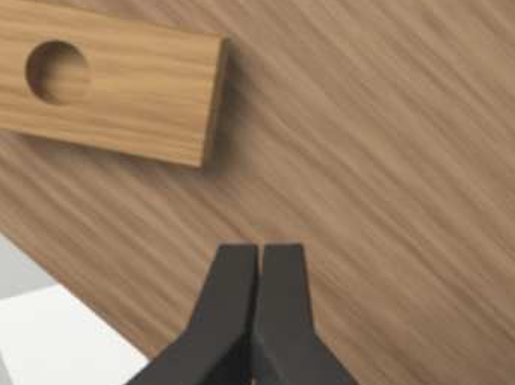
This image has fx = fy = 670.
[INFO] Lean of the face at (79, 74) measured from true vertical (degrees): 90
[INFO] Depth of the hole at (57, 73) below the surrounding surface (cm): 1.0
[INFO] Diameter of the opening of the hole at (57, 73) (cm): 2.0
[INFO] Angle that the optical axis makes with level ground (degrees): 74
